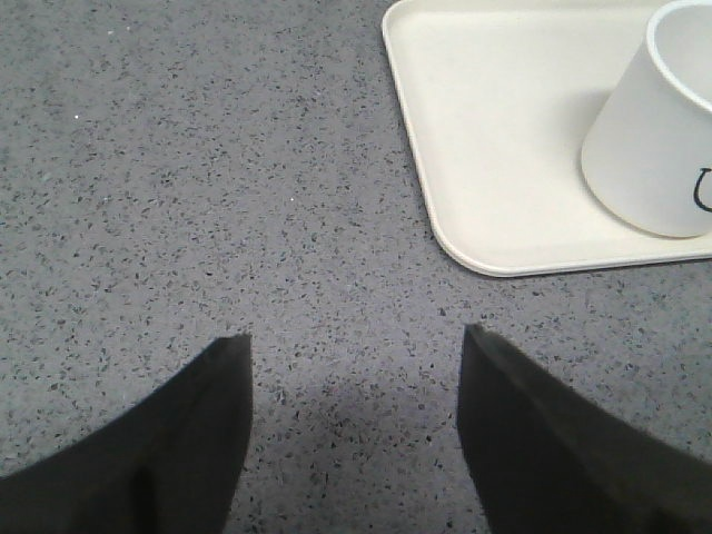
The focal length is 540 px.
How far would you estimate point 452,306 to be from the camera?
0.269m

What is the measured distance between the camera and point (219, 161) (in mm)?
305

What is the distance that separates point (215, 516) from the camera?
9.6 cm

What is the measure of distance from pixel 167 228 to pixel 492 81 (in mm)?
222

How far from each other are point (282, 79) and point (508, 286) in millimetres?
188

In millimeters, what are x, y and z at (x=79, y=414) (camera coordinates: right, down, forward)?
(-115, 71, 229)

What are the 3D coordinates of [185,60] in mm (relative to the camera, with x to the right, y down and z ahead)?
(-108, -115, 346)

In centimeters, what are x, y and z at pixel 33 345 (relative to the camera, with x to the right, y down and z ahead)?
(-14.2, 4.5, 24.3)

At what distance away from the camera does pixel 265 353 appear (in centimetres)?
24.9

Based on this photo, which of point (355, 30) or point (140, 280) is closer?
point (140, 280)

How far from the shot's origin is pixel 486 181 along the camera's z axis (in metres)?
0.312

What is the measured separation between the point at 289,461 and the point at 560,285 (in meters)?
0.159

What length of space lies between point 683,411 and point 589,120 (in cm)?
18.0

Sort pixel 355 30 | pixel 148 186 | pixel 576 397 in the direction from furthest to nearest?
pixel 355 30 > pixel 148 186 > pixel 576 397

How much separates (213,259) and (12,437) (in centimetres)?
11.0

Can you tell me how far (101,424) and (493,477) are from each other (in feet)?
0.610

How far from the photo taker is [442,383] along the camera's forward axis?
0.815 ft

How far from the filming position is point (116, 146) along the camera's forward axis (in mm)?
305

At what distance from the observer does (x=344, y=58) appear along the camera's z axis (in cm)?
35.9

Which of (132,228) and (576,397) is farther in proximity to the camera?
(132,228)

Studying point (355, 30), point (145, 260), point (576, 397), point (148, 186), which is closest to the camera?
point (576, 397)

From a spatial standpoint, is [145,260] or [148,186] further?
[148,186]

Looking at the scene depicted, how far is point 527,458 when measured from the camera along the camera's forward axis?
0.281 ft
